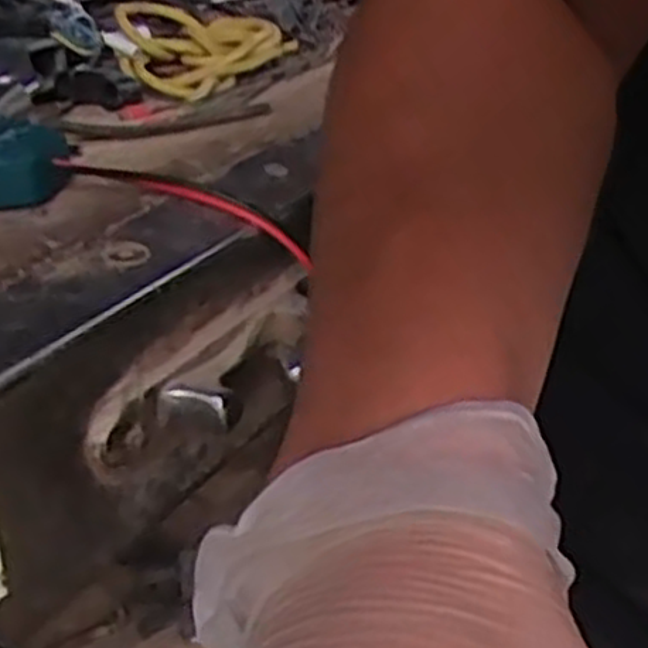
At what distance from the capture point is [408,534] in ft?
0.491

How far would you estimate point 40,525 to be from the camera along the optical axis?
1.116ft

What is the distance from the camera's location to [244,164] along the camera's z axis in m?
0.454

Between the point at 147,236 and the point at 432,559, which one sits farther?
the point at 147,236

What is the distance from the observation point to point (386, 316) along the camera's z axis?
19.5 cm

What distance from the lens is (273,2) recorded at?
2.334 ft

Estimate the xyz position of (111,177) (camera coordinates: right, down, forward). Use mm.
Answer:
(-92, -63, 427)

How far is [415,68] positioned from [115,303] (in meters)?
0.153

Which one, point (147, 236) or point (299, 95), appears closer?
point (147, 236)

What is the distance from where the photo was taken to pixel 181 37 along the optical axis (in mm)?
619

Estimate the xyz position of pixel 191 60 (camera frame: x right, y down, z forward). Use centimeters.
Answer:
(-8.0, -16.0, 60.1)

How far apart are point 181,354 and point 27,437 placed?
0.257 feet

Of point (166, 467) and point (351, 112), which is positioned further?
point (166, 467)

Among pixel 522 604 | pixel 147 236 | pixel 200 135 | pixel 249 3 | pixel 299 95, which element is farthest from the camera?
pixel 249 3

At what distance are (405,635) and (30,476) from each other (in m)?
0.222

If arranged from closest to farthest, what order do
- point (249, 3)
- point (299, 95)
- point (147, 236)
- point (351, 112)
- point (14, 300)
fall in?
point (351, 112), point (14, 300), point (147, 236), point (299, 95), point (249, 3)

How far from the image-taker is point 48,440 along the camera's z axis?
0.335 meters

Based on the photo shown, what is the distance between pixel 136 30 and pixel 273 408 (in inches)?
10.89

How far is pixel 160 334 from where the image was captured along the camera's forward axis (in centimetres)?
37.3

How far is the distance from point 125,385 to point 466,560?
23.6 cm

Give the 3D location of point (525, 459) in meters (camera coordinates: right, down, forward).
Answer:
(0.035, 0.023, 0.166)

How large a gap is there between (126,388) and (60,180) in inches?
4.56

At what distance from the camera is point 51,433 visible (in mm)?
336
